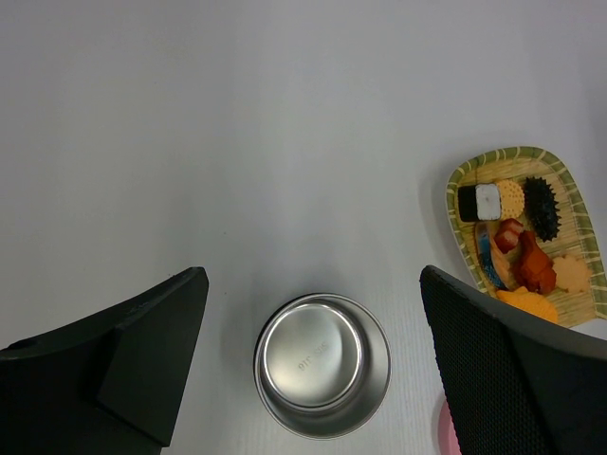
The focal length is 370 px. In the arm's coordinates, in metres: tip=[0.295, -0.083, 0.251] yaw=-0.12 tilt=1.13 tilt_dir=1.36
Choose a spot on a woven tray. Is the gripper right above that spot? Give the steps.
Woven tray: pixel (515, 163)
Spot straight below the gripper: (273, 305)
Gap right in the picture ~ 0.274 m
Gap up in the picture ~ 0.161 m
Picture right, in the arm's axes = (cos(yaw), sin(yaw)) = (cos(-0.12), sin(-0.12)) = (0.993, -0.120)
Picture up, in the arm's axes = (-sin(yaw), cos(yaw)) = (0.120, 0.993)
Move = gap right * picture right + gap up * picture up = 0.274 * (0.993, -0.120) + 0.161 * (0.120, 0.993) = (0.291, 0.127) m
Goal = tip + move = (0.295, -0.083) + (0.291, 0.127) = (0.586, 0.044) m
Length of the move = sqrt(0.291**2 + 0.127**2) = 0.318 m
Lined up (within 0.02 m)? 0.318 >= 0.02, so no
